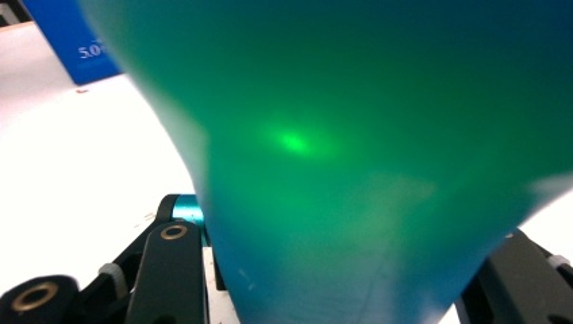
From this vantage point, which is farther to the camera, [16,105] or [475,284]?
[16,105]

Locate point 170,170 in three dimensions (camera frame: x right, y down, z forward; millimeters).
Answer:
(-86, 7, 219)

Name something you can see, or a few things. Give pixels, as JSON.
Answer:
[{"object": "bottle", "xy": [352, 135]}]

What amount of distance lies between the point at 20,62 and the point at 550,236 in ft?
1.703

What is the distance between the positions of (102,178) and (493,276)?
236mm

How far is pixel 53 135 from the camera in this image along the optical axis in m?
0.249

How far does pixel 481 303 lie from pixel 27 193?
10.55 inches

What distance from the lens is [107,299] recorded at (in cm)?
6.9

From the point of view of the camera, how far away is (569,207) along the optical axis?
19.3 centimetres

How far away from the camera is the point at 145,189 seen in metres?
0.207

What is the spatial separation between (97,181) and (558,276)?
0.247m

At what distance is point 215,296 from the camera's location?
0.516 ft

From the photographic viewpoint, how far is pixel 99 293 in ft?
0.221

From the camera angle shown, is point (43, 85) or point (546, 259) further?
point (43, 85)

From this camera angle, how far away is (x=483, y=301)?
0.216 feet

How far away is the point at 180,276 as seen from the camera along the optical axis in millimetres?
62

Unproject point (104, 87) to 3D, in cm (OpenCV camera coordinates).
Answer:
(-18.6, -7.6, 29.9)

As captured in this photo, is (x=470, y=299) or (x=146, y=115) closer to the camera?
(x=470, y=299)
